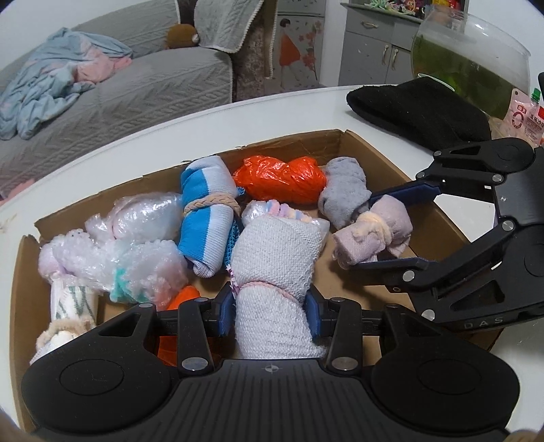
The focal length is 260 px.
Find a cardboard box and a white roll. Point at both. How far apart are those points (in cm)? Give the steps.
Cardboard box: pixel (378, 165), depth ≈ 20.6 cm
White roll: pixel (275, 258), depth ≈ 12.8 cm
Gap in the image plane ≈ 11.7 cm
Depth gap = 20.6 - 12.8 = 7.8 cm
Total distance = sqrt(gap in the image plane^2 + depth gap^2) = sqrt(11.7^2 + 7.8^2) = 14.1 cm
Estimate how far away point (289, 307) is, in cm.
11.7
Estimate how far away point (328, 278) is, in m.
0.18
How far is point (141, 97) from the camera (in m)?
0.79
